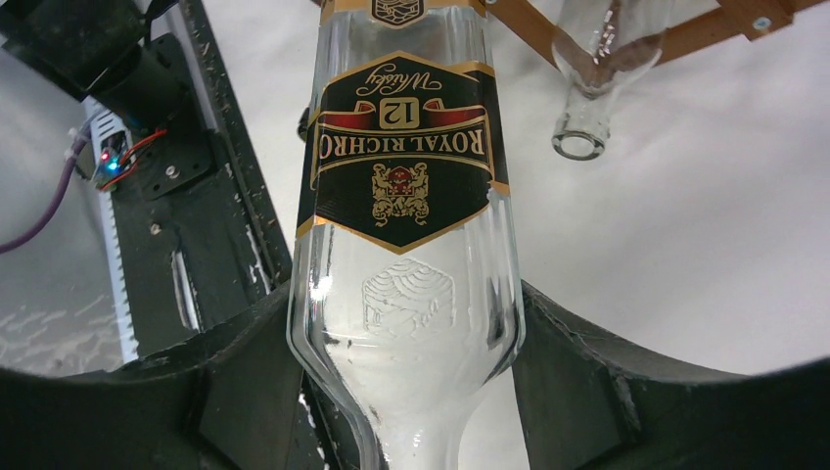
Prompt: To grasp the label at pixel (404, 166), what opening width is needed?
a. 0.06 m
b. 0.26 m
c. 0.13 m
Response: a. 0.06 m

